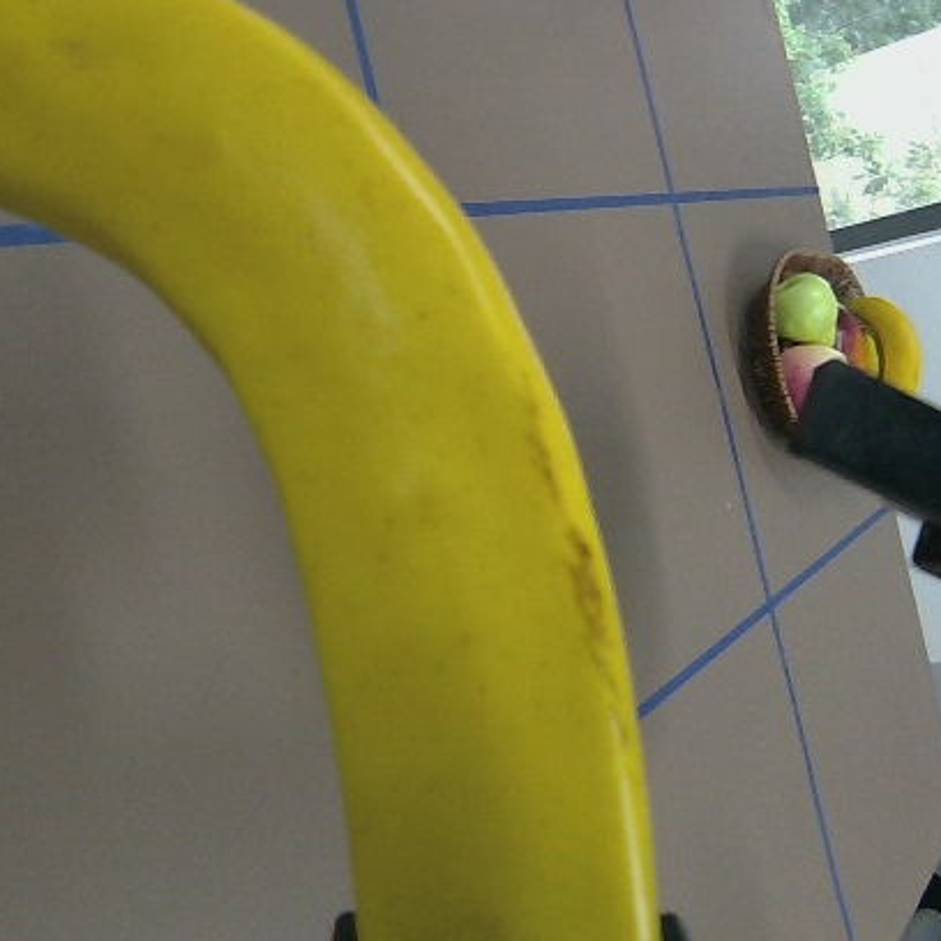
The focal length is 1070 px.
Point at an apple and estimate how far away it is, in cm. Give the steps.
Location: (806, 300)
Edge pixels: (806, 273), (806, 342)
Size in pixels = 342 - 273 = 69 px
Physical size ≈ 7.0 cm
Distance = focal length * physical size / size in pixels = 1070 * 7.0 / 69 = 108.6 cm
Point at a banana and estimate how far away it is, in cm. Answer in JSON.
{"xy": [93, 93], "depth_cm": 14.2}
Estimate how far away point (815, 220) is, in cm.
128.5
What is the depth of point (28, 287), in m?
0.496
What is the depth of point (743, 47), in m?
1.197
